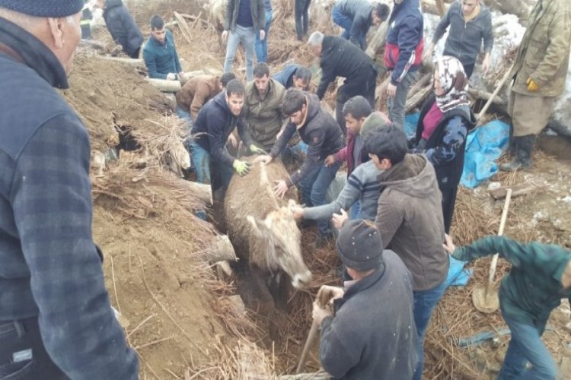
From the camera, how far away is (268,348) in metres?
4.45

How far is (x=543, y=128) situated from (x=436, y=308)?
355 cm

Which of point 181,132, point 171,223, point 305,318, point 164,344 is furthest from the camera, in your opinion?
point 181,132

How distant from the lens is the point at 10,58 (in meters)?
1.47

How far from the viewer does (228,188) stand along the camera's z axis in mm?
5898

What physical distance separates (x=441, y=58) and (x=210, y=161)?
355cm

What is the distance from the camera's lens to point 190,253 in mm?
4051

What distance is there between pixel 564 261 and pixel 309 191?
360cm

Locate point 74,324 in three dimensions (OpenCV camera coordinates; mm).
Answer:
(-708, 455, 1453)

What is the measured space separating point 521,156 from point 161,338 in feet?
19.7

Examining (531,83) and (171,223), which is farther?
(531,83)

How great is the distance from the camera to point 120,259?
3424mm

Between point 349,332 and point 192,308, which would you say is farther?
point 192,308

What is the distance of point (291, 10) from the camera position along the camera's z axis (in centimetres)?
1266

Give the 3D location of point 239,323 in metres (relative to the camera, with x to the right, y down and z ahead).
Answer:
(-0.41, 1.19, 3.84)

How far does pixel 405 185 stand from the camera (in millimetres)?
3438

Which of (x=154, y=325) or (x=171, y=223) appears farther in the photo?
(x=171, y=223)

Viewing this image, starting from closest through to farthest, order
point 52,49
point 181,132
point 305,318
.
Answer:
point 52,49 < point 305,318 < point 181,132

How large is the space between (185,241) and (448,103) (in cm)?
309

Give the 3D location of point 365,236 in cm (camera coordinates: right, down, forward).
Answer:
(47, 28, 258)

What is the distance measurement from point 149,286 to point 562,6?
612 centimetres

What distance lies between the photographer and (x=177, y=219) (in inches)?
172

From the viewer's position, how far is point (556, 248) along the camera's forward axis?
337cm
